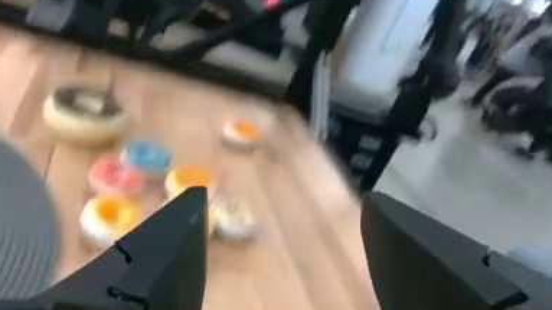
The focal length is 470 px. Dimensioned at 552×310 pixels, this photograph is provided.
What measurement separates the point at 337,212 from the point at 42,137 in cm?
31.0

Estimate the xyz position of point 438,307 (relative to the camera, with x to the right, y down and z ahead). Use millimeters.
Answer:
(26, 24, 78)

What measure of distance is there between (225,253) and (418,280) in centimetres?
32.0

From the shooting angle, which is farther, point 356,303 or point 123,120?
point 123,120

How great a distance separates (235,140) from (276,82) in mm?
235

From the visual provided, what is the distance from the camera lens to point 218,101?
64.9 cm

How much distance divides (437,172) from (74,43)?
93.69 inches

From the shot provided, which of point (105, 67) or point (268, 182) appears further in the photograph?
point (105, 67)

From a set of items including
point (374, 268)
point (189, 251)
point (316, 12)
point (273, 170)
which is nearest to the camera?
point (189, 251)

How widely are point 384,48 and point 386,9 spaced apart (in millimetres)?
313

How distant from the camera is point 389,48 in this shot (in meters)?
3.82

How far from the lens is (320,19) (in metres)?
0.77

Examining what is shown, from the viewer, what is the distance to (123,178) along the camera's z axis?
39.8 centimetres

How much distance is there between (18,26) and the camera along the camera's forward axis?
23.38 inches

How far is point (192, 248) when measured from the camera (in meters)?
0.08

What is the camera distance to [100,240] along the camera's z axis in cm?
33.3

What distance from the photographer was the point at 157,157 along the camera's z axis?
0.45 m

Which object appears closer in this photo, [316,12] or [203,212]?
[203,212]

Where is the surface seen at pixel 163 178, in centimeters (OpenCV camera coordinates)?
(-10.8, 2.2, 44.3)

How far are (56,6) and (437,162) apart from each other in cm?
248.3

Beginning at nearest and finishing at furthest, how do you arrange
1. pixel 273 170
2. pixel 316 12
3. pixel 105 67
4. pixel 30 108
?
pixel 30 108, pixel 273 170, pixel 105 67, pixel 316 12

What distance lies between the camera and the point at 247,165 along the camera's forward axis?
0.53m

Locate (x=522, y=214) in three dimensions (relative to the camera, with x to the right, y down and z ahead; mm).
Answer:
(1355, 323, 2670)
